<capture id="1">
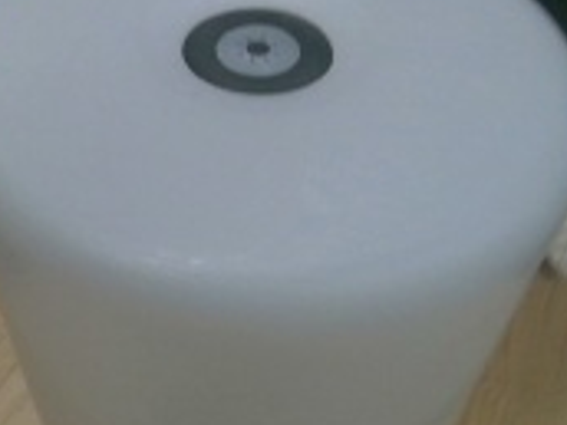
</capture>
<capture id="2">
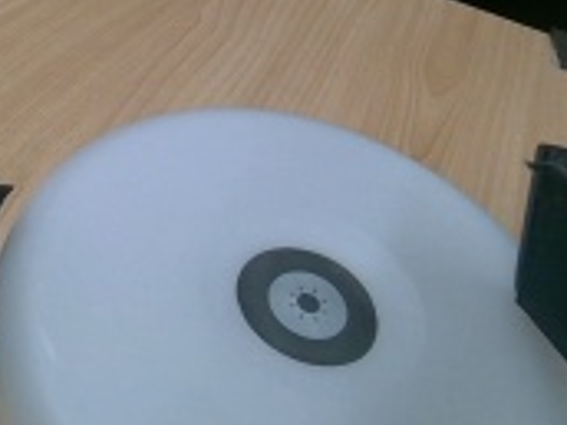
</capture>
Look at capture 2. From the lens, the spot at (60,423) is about 7.2 cm away.
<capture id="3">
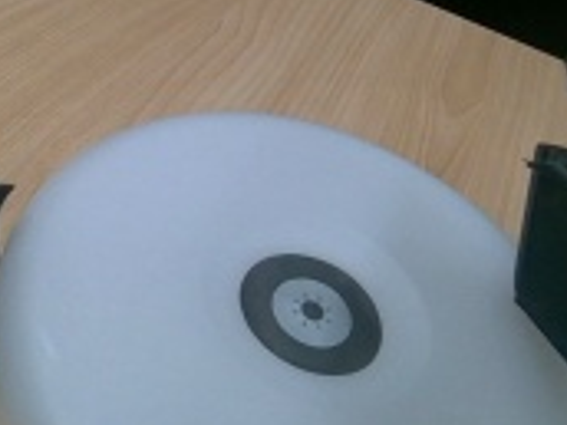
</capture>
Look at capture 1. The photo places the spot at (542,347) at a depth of 21.1 cm.
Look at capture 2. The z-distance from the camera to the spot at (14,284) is 8.2 cm.
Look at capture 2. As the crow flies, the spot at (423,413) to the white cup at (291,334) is 1.7 cm.
